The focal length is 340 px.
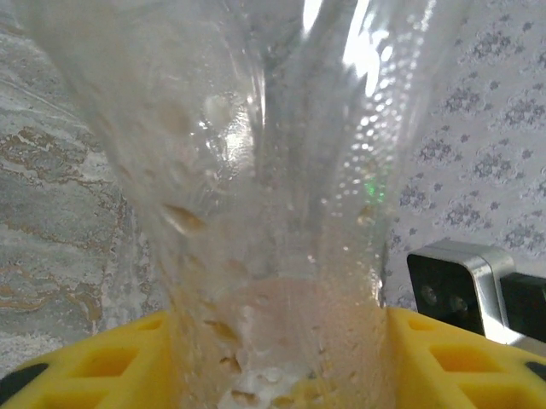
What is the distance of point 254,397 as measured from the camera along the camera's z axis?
65 millimetres

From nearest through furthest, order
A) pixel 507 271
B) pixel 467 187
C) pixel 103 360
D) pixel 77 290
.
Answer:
1. pixel 103 360
2. pixel 507 271
3. pixel 77 290
4. pixel 467 187

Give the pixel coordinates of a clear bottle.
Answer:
[273,170]

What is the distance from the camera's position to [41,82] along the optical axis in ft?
0.929

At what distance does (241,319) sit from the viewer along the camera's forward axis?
0.066 meters

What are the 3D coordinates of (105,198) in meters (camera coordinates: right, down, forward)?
(-0.152, -0.005, 0.293)

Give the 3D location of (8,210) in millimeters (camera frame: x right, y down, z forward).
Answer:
(-187, 4, 230)

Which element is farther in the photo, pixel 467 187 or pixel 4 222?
pixel 467 187

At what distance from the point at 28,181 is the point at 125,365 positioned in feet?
0.810

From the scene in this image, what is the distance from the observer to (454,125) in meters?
0.536

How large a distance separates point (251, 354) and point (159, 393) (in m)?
0.027

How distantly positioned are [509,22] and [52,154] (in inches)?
24.25

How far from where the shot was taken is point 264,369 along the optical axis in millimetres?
65

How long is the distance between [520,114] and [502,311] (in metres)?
0.486

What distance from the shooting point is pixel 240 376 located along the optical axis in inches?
2.58

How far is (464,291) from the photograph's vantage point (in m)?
0.134

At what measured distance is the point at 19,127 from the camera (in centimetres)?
25.5

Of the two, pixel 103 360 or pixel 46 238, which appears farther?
pixel 46 238
